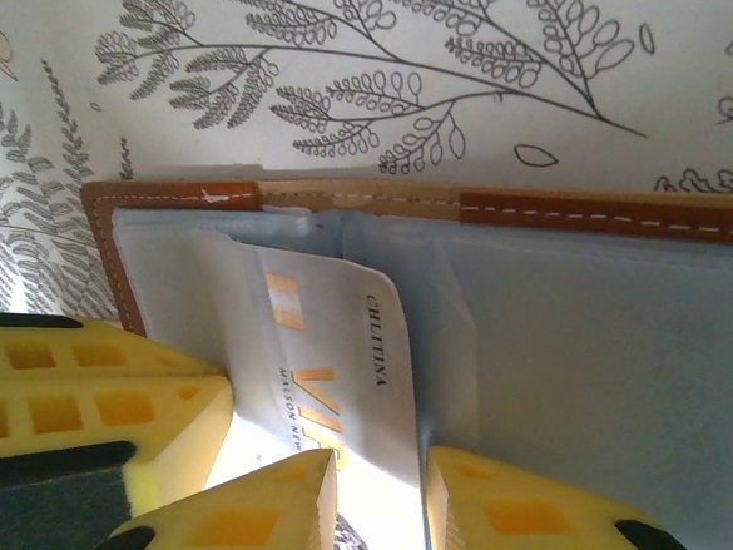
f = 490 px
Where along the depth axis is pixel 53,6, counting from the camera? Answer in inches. Approx. 4in.
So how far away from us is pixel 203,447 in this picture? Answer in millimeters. Approx. 106mm.
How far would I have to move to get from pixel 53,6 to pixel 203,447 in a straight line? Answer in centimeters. Approx. 10cm.
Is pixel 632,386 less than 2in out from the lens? No.
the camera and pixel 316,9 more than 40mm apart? Yes.
